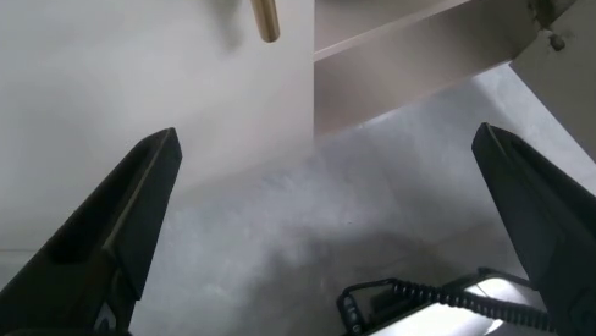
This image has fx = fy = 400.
[request] Estimate, in the real 3D scene, the distance from point column 99, row 18 to point column 221, row 152.
a) 24.5 cm
b) 7.2 cm
c) 45.0 cm
d) 13.3 cm
[reply] a
[request] What is the depth separation between point column 99, row 18 and point column 224, row 318, the farther of the two?
a) 48.5 cm
b) 28.5 cm
[reply] a
[request] Give me the range from the camera to point column 227, row 20.
a) 20.1 cm
b) 10.7 cm
[reply] a
[request] i need the depth for point column 221, row 152
a) 18.9 cm
b) 40.7 cm
[reply] b
[request] Report the point-to-point distance between point column 224, row 318 and point column 78, row 29.
a) 91.4 cm
b) 57.1 cm
c) 146.2 cm
[reply] b
[request] How distant is point column 237, row 319 from point column 227, row 20?
a) 28.3 cm
b) 55.8 cm
c) 14.3 cm
[reply] b
[request] Please tell me the depth of point column 531, row 82 as seen from the camera.
a) 58.1 cm
b) 26.9 cm
[reply] a
[request] Nearer to camera: point column 237, row 319, or point column 78, row 29?
a) point column 78, row 29
b) point column 237, row 319
[reply] a
